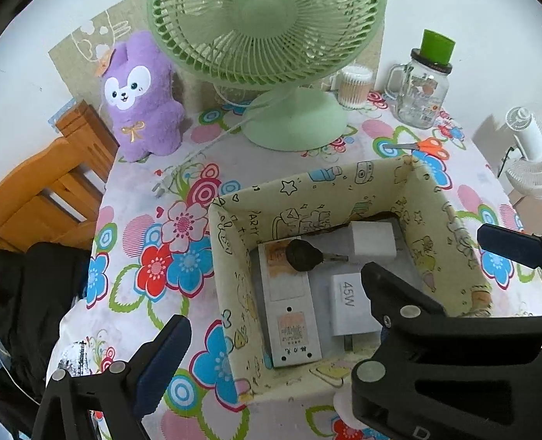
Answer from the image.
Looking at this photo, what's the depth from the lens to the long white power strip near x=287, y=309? approximately 0.202 meters
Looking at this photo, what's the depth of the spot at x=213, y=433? approximately 0.166 meters
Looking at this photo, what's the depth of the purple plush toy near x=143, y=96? approximately 0.288 meters
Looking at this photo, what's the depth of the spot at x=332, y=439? approximately 0.153 meters
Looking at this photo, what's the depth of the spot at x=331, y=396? approximately 0.178 meters
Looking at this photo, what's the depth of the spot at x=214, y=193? approximately 0.316 meters
